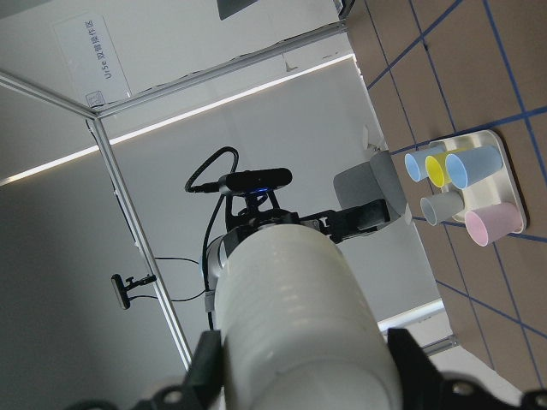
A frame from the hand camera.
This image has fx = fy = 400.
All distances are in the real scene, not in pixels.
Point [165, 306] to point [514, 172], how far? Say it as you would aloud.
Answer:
one hundred twelve centimetres
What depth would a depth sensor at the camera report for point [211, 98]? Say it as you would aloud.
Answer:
two hundred thirty-five centimetres
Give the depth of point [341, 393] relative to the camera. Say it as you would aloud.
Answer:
thirteen centimetres
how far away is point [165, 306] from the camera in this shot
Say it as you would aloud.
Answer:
one hundred thirty-seven centimetres
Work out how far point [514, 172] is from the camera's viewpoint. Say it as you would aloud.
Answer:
seventy-five centimetres
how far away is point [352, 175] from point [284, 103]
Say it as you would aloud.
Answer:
fifty-nine centimetres
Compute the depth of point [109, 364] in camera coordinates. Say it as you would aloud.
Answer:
two hundred thirty-nine centimetres
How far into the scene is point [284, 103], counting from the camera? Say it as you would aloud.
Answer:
two hundred thirty-five centimetres
